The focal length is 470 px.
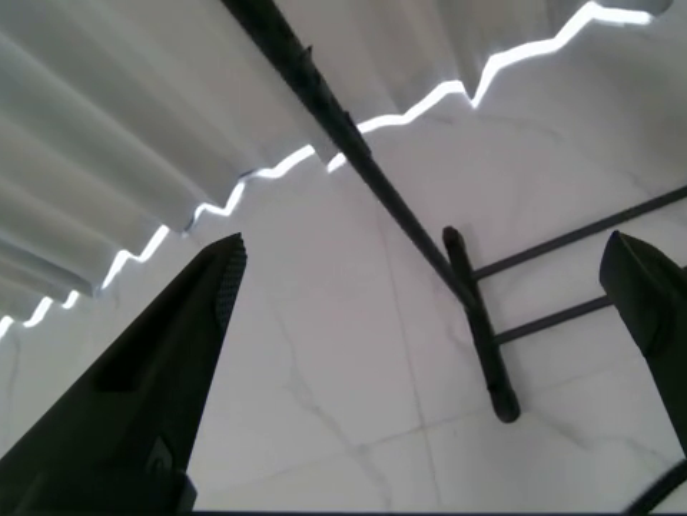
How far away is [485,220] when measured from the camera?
3.111 feet

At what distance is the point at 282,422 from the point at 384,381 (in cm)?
23.6

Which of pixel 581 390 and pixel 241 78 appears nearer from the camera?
pixel 581 390

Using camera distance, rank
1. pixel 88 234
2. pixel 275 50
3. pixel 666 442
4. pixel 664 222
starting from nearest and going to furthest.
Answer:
pixel 275 50 → pixel 666 442 → pixel 664 222 → pixel 88 234

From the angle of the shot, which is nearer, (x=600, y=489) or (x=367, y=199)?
(x=600, y=489)

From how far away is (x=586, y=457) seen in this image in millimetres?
654

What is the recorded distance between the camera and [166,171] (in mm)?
1286

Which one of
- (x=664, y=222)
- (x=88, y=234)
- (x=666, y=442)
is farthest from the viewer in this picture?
(x=88, y=234)

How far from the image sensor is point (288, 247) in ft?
3.944

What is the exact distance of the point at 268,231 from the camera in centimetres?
127.1

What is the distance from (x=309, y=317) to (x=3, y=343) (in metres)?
1.221

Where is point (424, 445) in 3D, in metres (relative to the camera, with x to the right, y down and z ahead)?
(0.141, 0.324, 0.789)

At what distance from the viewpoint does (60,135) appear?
1.158 metres

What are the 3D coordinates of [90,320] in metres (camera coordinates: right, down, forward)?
(-0.762, 0.189, 1.465)

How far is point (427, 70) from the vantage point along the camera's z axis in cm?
114.1

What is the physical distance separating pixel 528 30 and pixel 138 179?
106.8 centimetres

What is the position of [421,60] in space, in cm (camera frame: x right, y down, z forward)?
(19.3, -48.4, 112.1)

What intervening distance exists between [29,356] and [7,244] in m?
0.397

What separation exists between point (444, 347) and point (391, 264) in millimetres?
237

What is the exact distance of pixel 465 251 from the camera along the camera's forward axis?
0.935 meters

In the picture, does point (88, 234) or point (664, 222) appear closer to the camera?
point (664, 222)

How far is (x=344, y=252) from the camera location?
110.0 cm

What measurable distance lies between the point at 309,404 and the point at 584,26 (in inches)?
42.49
